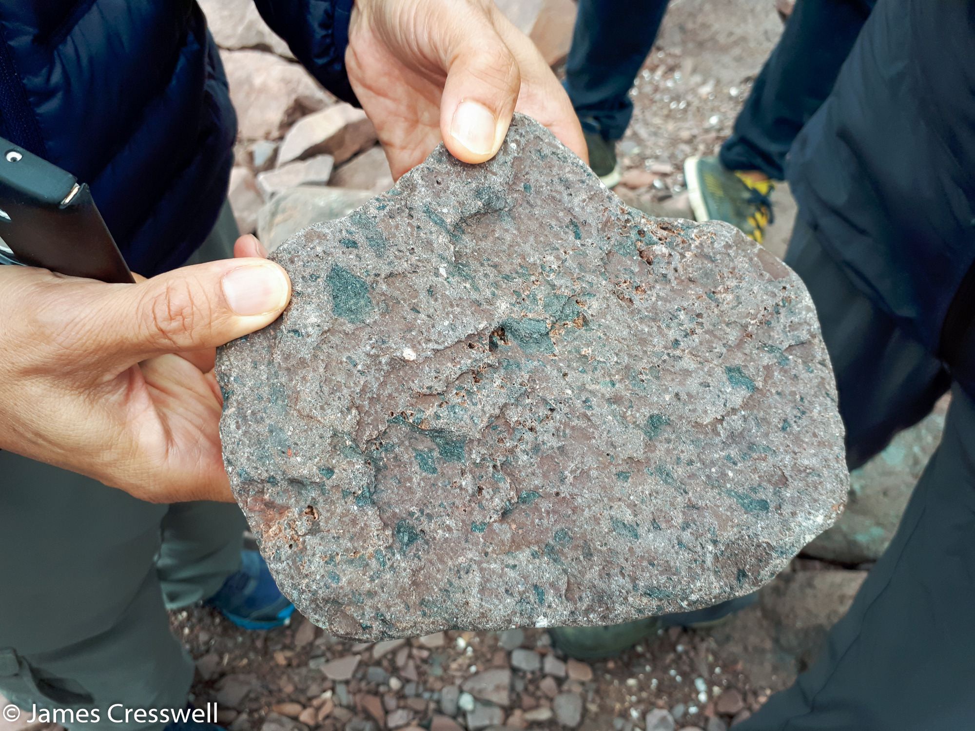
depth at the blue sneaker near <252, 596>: 0.87 metres
